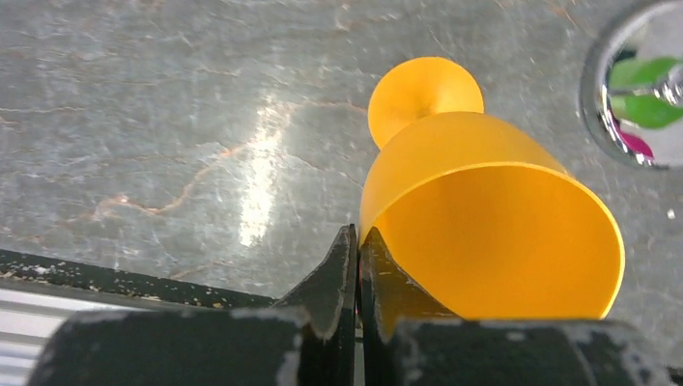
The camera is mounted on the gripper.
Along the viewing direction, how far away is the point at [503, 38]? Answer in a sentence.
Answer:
The camera's distance to the point at [503, 38] comes out to 338 mm.
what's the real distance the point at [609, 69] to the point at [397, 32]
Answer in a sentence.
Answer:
A straight line from the point at [609, 69] to the point at [397, 32] would be 180 mm long.
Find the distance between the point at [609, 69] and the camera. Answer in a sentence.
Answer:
Relative to the camera, the point at [609, 69] sits at a depth of 333 mm.
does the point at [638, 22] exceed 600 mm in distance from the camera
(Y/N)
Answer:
N
